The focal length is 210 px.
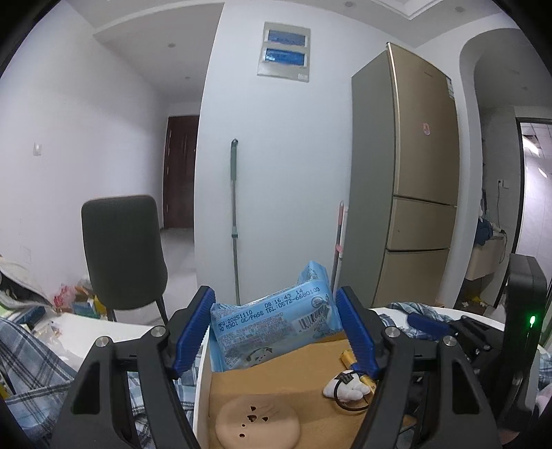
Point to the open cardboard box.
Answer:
[242,383]

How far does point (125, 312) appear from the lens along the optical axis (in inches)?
52.87

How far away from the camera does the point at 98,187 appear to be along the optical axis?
1599 mm

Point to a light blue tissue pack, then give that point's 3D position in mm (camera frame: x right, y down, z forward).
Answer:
[273,325], at (-1, 45, 96)

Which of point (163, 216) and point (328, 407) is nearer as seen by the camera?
point (328, 407)

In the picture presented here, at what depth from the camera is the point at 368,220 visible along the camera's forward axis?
3.493 ft

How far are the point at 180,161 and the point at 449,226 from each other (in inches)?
154.49

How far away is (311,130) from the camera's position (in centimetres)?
118.1

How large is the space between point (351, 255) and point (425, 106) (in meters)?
0.99

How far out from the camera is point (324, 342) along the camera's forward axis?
0.28m

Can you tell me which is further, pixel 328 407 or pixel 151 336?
pixel 328 407

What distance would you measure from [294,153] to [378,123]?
1.734 feet

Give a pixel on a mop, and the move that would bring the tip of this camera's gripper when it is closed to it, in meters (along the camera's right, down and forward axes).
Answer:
(234, 226), offset (-0.240, -0.075, 1.095)

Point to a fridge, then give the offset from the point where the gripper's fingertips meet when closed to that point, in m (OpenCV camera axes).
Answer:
(407, 180), offset (0.596, -0.273, 0.673)

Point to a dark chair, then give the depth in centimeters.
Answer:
[121, 252], 70.9 centimeters

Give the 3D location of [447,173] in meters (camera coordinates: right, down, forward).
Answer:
(0.912, -0.314, 0.819)

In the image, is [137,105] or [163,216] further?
[163,216]

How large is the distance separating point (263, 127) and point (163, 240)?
277.8 centimetres

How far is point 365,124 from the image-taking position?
102.6 centimetres

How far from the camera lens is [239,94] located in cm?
106.9

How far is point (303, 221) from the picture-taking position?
1308mm

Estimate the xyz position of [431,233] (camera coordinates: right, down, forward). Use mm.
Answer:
(815, 5, 889)
